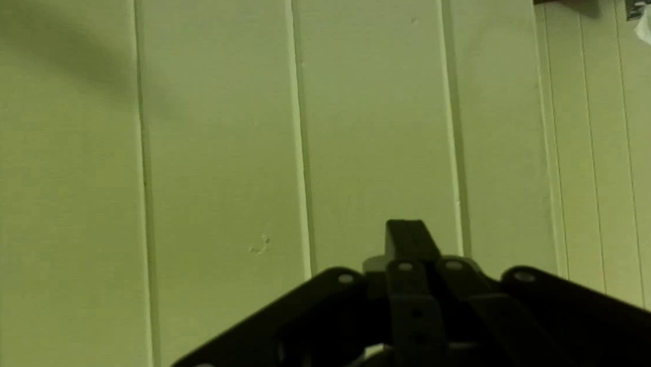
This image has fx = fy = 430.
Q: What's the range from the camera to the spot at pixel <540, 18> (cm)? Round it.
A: I'd estimate 113 cm.
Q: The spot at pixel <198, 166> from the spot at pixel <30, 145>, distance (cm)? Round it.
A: It comes to 11 cm.
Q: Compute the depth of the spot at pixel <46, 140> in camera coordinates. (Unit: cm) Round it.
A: About 29 cm.
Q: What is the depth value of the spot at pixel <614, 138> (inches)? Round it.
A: I'd estimate 42 in.
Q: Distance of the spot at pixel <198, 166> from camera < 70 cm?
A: yes
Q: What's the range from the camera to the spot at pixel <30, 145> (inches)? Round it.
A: It's roughly 11 in from the lens.
